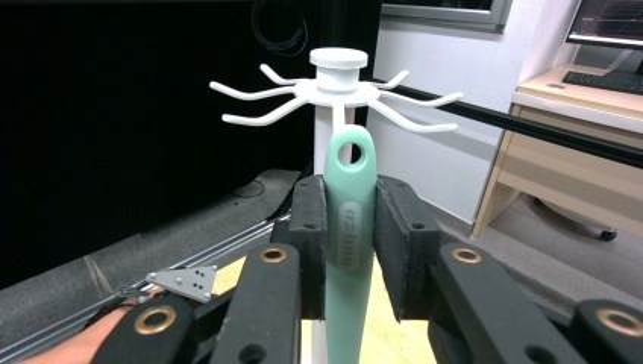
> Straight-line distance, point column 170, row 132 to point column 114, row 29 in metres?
I'd say 0.42 meters.
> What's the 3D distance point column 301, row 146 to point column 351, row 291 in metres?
Looks like 1.80 meters.
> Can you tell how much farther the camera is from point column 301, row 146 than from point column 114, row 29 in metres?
Approximately 0.84 meters.
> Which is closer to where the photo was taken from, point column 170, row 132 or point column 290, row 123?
Point column 170, row 132 is closest.
